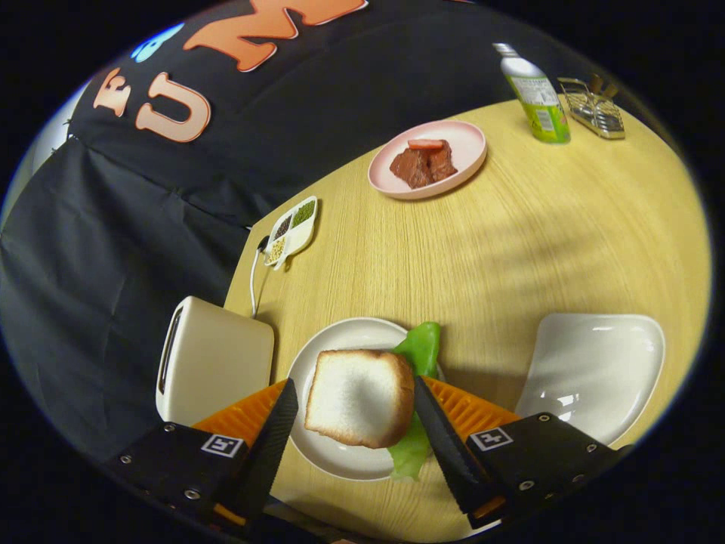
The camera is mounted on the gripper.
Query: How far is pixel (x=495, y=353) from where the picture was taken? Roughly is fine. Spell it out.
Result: Seven inches.
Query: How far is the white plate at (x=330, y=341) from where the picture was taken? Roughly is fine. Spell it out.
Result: Eleven inches.
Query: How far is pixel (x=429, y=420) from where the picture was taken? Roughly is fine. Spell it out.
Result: Four inches.
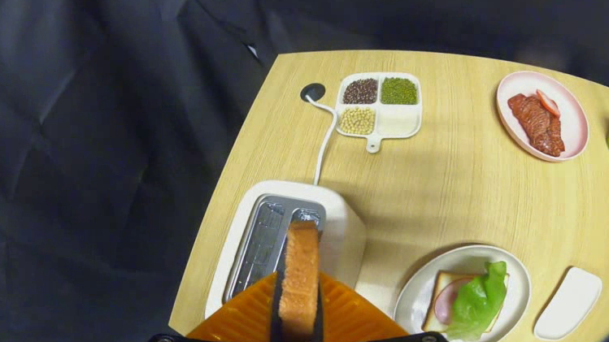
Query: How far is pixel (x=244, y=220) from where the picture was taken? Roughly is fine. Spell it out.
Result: Eleven inches.
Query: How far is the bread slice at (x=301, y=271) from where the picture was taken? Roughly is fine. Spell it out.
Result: Four inches.
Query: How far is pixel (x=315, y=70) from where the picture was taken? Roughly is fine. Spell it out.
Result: Twenty-three inches.
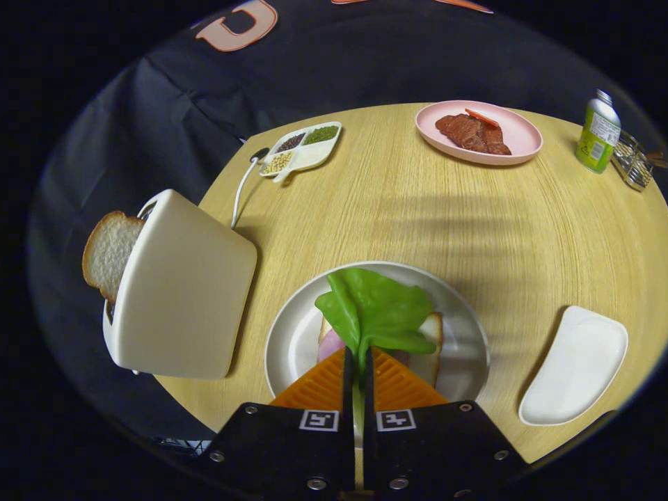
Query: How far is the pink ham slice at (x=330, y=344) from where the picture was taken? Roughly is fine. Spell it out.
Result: Seven inches.
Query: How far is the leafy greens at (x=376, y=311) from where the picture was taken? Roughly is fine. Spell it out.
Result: Six inches.
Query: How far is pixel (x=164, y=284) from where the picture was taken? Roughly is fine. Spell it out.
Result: Seven inches.
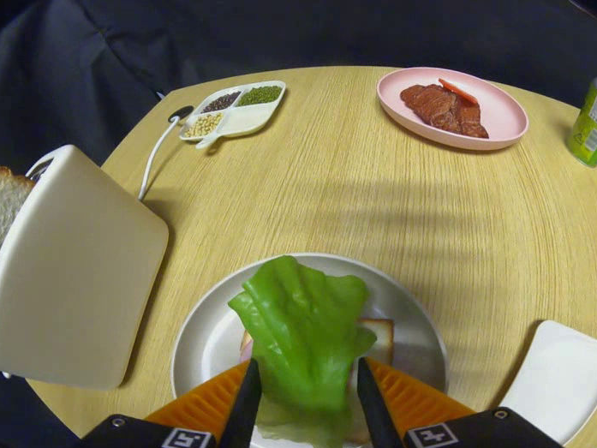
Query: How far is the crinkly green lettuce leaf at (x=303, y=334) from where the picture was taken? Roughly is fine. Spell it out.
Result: Five inches.
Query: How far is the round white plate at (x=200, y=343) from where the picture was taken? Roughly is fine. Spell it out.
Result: Eight inches.
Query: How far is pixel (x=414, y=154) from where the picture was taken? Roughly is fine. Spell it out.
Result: Eleven inches.
